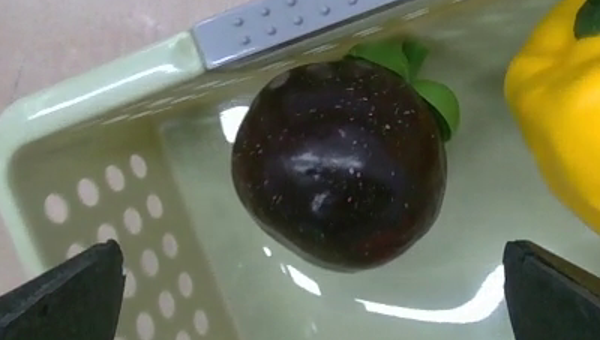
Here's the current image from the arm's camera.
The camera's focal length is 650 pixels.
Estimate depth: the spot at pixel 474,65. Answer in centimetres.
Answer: Around 21.4 cm.
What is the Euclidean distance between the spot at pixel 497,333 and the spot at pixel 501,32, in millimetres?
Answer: Around 107 mm.
